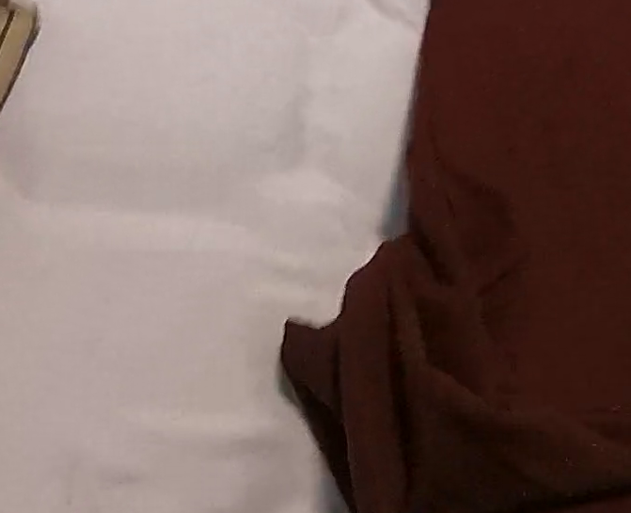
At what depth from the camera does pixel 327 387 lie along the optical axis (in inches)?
7.49

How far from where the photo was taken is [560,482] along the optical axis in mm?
179

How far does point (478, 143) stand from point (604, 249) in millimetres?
61

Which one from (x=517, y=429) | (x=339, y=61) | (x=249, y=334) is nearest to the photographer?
(x=517, y=429)

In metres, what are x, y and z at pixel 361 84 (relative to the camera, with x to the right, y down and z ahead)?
(0.017, -0.067, 0.268)

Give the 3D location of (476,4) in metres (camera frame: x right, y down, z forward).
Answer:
(0.069, -0.116, 0.299)

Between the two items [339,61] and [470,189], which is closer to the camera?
[470,189]

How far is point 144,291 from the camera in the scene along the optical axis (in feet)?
0.677

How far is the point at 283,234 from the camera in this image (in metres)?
0.226

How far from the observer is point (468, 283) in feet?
0.691

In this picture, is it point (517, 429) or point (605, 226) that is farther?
point (605, 226)

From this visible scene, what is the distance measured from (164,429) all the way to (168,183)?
0.274 feet

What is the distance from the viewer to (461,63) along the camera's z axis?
0.904 feet

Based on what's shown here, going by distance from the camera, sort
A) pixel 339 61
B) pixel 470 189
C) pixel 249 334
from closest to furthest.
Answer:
pixel 249 334, pixel 470 189, pixel 339 61

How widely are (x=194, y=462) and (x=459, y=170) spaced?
13.5 cm

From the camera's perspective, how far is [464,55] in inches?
10.96

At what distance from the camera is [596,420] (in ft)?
0.656

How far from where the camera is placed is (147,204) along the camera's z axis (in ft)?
0.734

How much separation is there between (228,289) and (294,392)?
3.9 centimetres

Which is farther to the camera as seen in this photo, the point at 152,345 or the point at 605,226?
the point at 605,226

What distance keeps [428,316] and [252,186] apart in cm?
7.5

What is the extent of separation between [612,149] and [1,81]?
0.238m

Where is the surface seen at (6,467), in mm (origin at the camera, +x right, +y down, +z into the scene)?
(-85, 53, 172)
